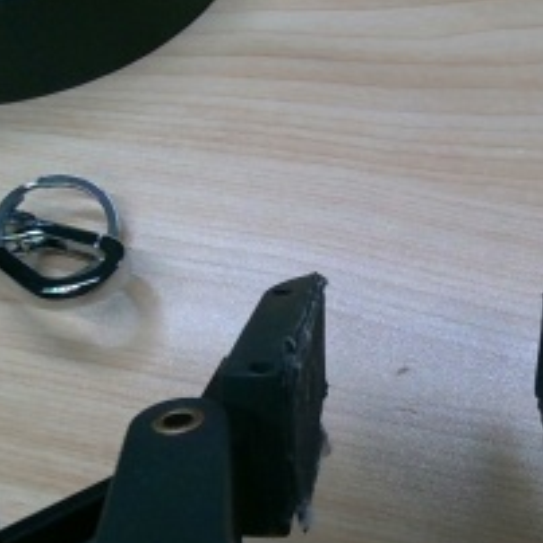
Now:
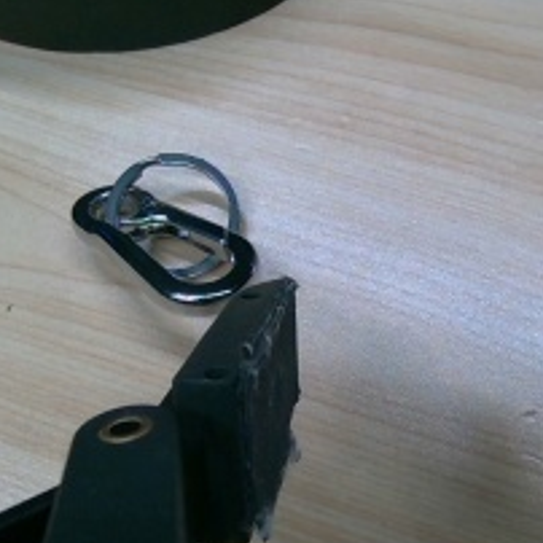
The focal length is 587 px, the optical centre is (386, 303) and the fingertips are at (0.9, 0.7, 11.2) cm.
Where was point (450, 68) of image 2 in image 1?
[318, 80]
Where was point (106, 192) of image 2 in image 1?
out of view
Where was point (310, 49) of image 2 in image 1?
[190, 80]
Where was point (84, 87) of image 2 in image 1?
out of view
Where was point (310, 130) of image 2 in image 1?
[188, 147]
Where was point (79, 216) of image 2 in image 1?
out of view
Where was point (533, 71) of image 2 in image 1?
[396, 73]
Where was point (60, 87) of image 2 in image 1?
out of view
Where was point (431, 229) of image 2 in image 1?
[302, 218]
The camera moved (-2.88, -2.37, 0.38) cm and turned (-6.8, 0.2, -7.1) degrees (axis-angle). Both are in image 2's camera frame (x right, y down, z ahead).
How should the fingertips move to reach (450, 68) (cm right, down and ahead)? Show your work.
In image 1: (318, 80)
Lens distortion: small
Without the rotation = (318, 80) rotated by (6.8, -0.2, 7.1) degrees = (346, -11)
Parallax in x = 346 - 450 = -104 px
Pixels from centre = 346 - 386 = -40 px
Depth = (focal length × move right - pixels from centre × move ahead) / parallax = (587 × (-2.88) - (-40) × 0.38) / (-104) = (-1690.56 - (-15.2)) / (-104) = -1675.36 / (-104) = 16.1 cm
Right of the camera = (x - centre x) × depth / focal length = (450 - 386) × 16.1 / 587 = 1.8 cm
Down from the camera = (y - centre y) × depth / focal length = (68 - 303) × 16.1 / 587 = -6.4 cm
From the fingertips = (right, down, depth) - fingertips = (1.8, -6.4, 16.1) - (0.9, 0.7, 11.2) = (0.9, -7.1, 4.9) cm
Between the fingers? no
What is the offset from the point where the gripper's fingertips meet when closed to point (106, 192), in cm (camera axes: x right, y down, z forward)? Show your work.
In image 1: out of view, so can't triangulate
Depth ≈ 13.3 cm
Right of the camera = (x - centre x) × depth / focal length = (106 - 386) × 13.3 / 587 = -6.3 cm
Down from the camera = (y - centre y) × depth / focal length = (192 - 303) × 13.3 / 587 = -2.5 cm
From the fingertips = (right, down, depth) - fingertips = (-6.3, -2.5, 13.3) - (0.9, 0.7, 11.2) = (-7.2, -3.2, 2.1) cm
Between the fingers? no
